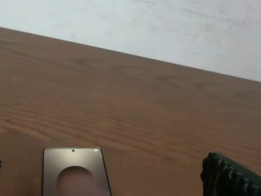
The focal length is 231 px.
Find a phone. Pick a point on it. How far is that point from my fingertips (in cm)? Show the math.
Where the fingertips would meet: at (97, 165), depth ≈ 9.5 cm
Phone: at (76, 179), depth ≈ 27.4 cm
Ahead = object depth − fingertip depth = 27.4 − 9.5 = 17.9 cm
Right of the fingertips ≈ -2.7 cm
Down from the fingertips ≈ 8.1 cm
Total distance = √(ahead² + right² + down²) = √(17.9² + (-2.7)² + 8.1²) = 19.8 cm
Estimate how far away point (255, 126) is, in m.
0.448
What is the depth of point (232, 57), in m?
0.622
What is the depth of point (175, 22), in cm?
57.8
